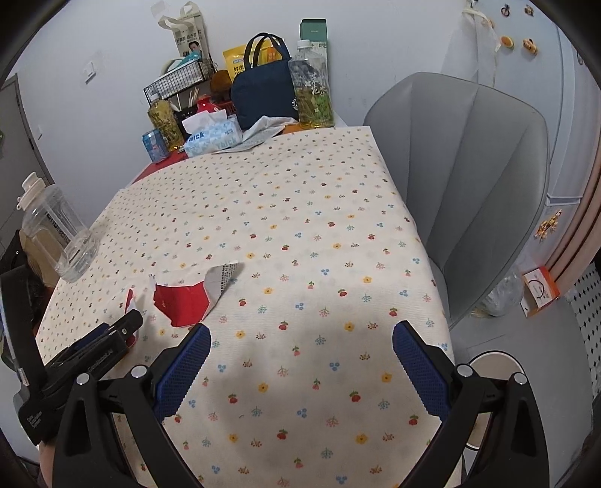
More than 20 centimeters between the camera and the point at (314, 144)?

Yes.

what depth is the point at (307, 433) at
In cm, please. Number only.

12.3

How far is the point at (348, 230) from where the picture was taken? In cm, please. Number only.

24.2

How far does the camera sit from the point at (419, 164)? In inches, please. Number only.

18.8

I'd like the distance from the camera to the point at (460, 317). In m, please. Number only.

0.411

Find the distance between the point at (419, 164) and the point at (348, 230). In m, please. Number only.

0.391

